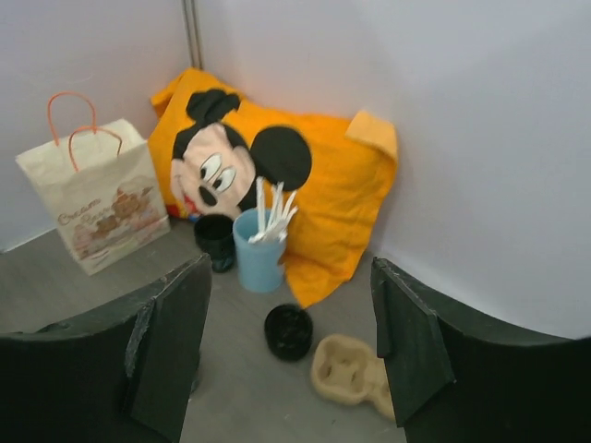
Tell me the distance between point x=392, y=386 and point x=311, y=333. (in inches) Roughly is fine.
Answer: around 22 in
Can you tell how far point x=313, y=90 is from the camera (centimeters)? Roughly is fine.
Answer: around 82 cm
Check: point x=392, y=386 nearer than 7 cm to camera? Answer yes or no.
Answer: no
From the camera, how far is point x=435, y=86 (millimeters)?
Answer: around 624 mm
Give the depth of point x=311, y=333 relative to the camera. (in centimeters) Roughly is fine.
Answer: around 65 cm
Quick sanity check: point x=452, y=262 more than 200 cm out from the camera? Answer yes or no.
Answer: no
